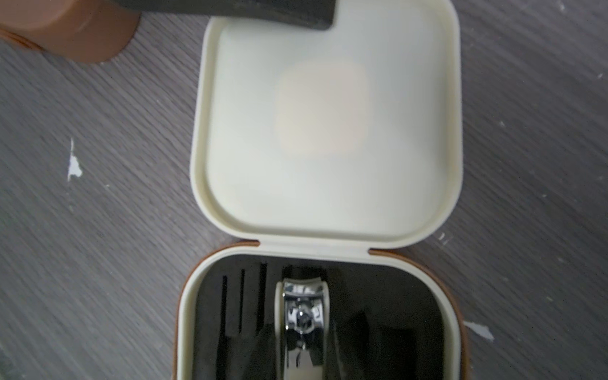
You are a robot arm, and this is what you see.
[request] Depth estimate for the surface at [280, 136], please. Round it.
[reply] 4 inches
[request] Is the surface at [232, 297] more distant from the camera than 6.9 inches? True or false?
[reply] False
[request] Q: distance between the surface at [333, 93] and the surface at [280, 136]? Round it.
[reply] 1 inch
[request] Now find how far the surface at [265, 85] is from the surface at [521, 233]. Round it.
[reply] 5 inches
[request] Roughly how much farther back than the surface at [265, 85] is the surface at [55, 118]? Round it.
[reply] 1 inch
